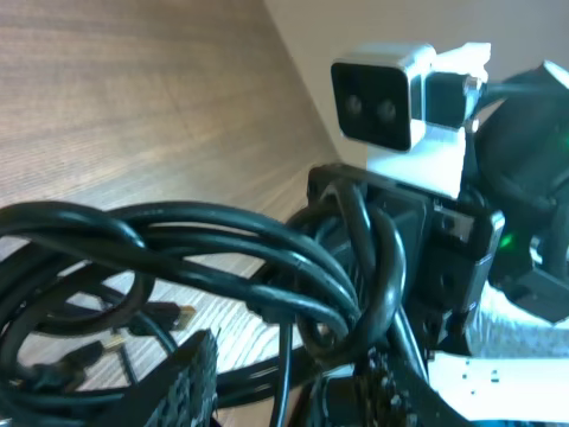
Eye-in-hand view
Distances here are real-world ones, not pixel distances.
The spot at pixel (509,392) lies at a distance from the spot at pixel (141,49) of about 22 inches.
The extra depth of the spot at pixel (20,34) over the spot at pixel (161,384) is 11 inches.
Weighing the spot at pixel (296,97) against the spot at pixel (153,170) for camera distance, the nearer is the spot at pixel (153,170).
